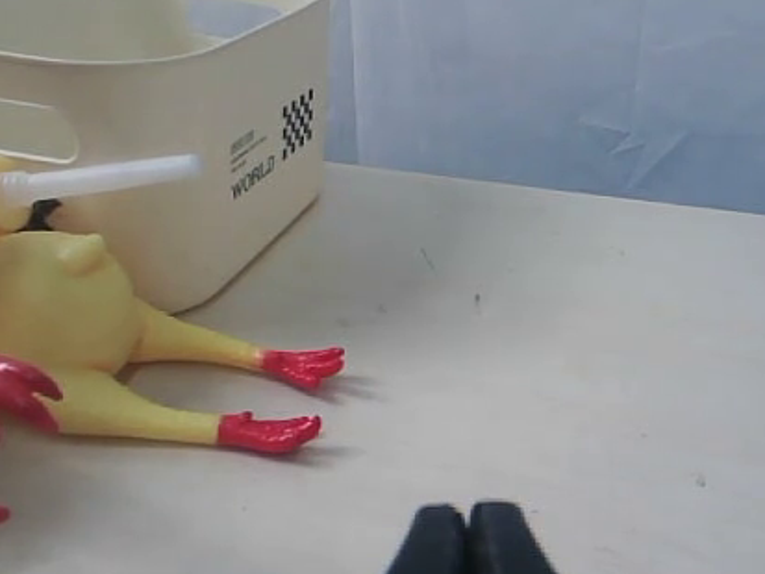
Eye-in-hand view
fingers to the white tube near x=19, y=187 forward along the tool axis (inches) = 12.6
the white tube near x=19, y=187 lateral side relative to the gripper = left
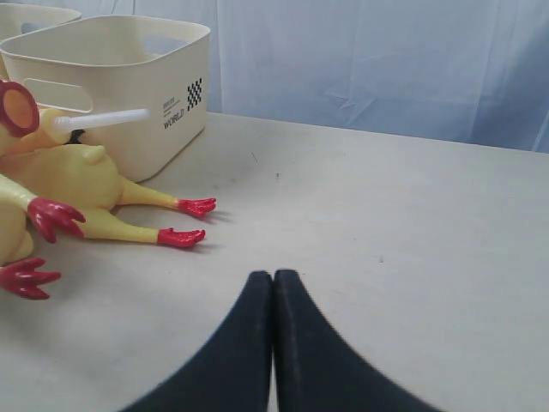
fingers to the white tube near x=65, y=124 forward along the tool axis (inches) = 12.6
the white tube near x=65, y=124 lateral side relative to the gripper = left
